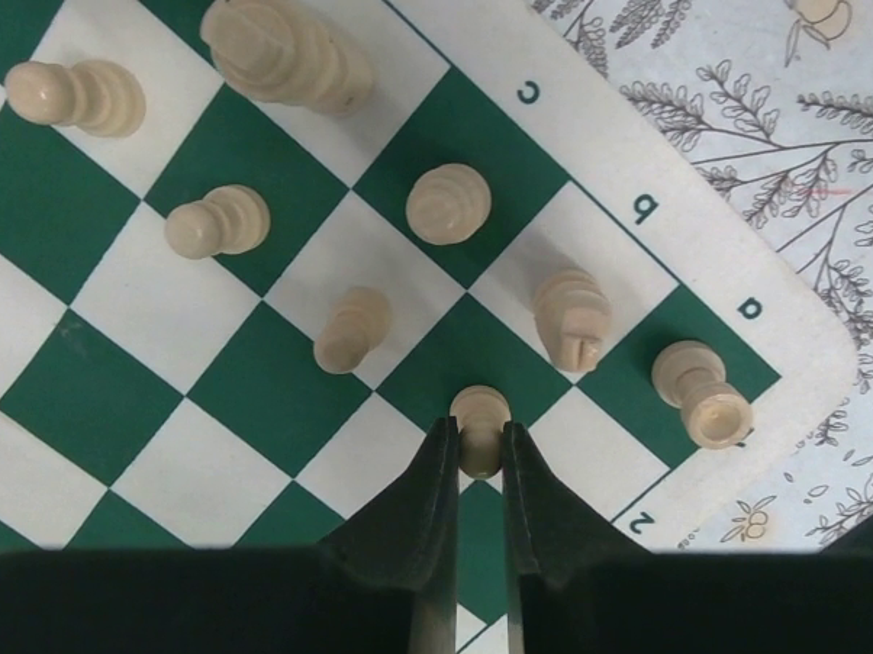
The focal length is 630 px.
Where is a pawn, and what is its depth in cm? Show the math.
Pixel: (87, 94)
Edges: (7, 98), (144, 98)
Apparent size = 144 - 7 = 137 px
True size: about 2.8 cm
Distance = focal length * true size / apparent size = 630 * 2.8 / 137 = 12.9 cm
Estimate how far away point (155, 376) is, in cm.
16.7
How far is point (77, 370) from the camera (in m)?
0.167
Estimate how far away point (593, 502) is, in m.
0.173
